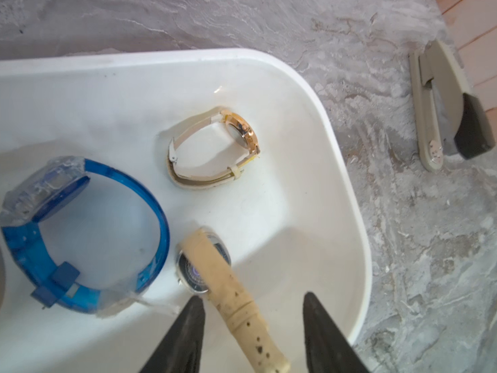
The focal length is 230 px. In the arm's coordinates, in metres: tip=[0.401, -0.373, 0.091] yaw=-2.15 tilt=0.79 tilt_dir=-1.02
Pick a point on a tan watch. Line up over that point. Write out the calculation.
Tan watch: pixel (215, 273)
Where the gripper would land: (234, 289)
Error right in the image ~ -0.007 m
Error up in the image ~ 0.006 m
Image right, in the arm's axes = (cos(yaw), sin(yaw)) = (cos(-2.15), sin(-2.15)) = (-0.547, -0.837)
Image up, in the arm's axes = (-sin(yaw), cos(yaw)) = (0.837, -0.547)
Move = error right * image right + error up * image up = -0.007 * (-0.547, -0.837) + 0.006 * (0.837, -0.547) = (0.009, 0.003) m
Goal = tip + move = (0.401, -0.373) + (0.009, 0.003) = (0.410, -0.370) m
Distance to move = sqrt(0.009**2 + 0.003**2) = 0.009 m
Lined up before the move (within 0.02 m)? 0.009 < 0.02, so yes
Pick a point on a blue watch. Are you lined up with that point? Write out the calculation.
Blue watch: pixel (40, 193)
Where the gripper would land: (234, 289)
Error right in the image ~ -0.090 m
Error up in the image ~ 0.044 m
Image right, in the arm's axes = (cos(yaw), sin(yaw)) = (cos(-2.15), sin(-2.15)) = (-0.547, -0.837)
Image up, in the arm's axes = (-sin(yaw), cos(yaw)) = (0.837, -0.547)
Move = error right * image right + error up * image up = -0.090 * (-0.547, -0.837) + 0.044 * (0.837, -0.547) = (0.086, 0.051) m
Goal = tip + move = (0.401, -0.373) + (0.086, 0.051) = (0.487, -0.322) m
Distance to move = sqrt(0.086**2 + 0.051**2) = 0.100 m
Lined up (within 0.02 m)? 0.100 >= 0.02, so no
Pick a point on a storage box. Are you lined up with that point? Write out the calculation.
Storage box: pixel (303, 196)
Where the gripper would land: (234, 289)
Error right in the image ~ 0.055 m
Error up in the image ~ 0.051 m
Image right, in the arm's axes = (cos(yaw), sin(yaw)) = (cos(-2.15), sin(-2.15)) = (-0.547, -0.837)
Image up, in the arm's axes = (-sin(yaw), cos(yaw)) = (0.837, -0.547)
Move = error right * image right + error up * image up = 0.055 * (-0.547, -0.837) + 0.051 * (0.837, -0.547) = (0.013, -0.074) m
Goal = tip + move = (0.401, -0.373) + (0.013, -0.074) = (0.414, -0.447) m
Distance to move = sqrt(0.013**2 + (-0.074)**2) = 0.075 m
Lined up (within 0.02 m)? 0.075 >= 0.02, so no
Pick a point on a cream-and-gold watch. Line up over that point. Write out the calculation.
Cream-and-gold watch: pixel (243, 137)
Where the gripper would land: (234, 289)
Error right in the image ~ 0.012 m
Error up in the image ~ 0.089 m
Image right, in the arm's axes = (cos(yaw), sin(yaw)) = (cos(-2.15), sin(-2.15)) = (-0.547, -0.837)
Image up, in the arm's axes = (-sin(yaw), cos(yaw)) = (0.837, -0.547)
Move = error right * image right + error up * image up = 0.012 * (-0.547, -0.837) + 0.089 * (0.837, -0.547) = (0.068, -0.059) m
Goal = tip + move = (0.401, -0.373) + (0.068, -0.059) = (0.469, -0.432) m
Distance to move = sqrt(0.068**2 + (-0.059)**2) = 0.090 m
Lined up before the move (within 0.02 m)? 0.090 >= 0.02, so no
